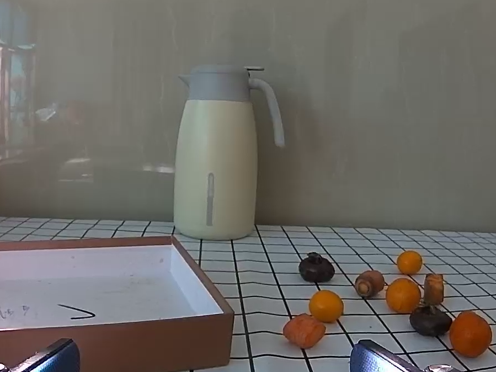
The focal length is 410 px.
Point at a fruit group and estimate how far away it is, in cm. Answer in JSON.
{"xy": [469, 331], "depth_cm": 30.8}
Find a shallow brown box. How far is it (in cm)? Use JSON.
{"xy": [138, 309], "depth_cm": 39.7}
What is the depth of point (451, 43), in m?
0.674
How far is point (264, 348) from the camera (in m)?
0.340
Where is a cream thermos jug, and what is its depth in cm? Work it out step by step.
Pixel: (215, 166)
Edge pixels: (224, 239), (235, 66)
Size in the image = √((235 − 224)² + (239 − 66)²) = 173 px
True size ≈ 26.6 cm
Distance from the camera = focal length × true size ÷ size in the image = 410 × 26.6 ÷ 173 = 63.0 cm
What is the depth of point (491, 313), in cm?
39.7
